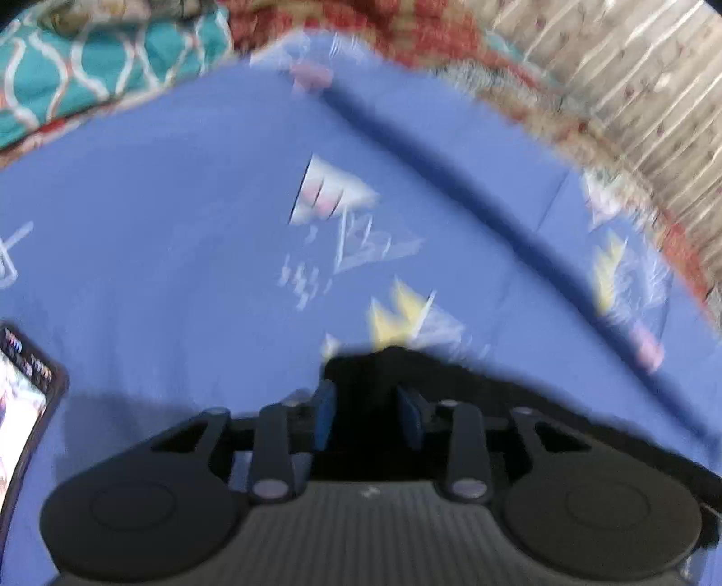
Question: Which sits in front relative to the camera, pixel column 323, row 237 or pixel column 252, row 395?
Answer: Pixel column 252, row 395.

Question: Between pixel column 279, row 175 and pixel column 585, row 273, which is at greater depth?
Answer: Pixel column 585, row 273.

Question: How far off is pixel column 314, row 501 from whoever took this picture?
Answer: About 5.6 cm.

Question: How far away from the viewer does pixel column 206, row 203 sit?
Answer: About 23.2 cm.

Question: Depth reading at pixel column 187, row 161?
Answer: About 24.5 cm.

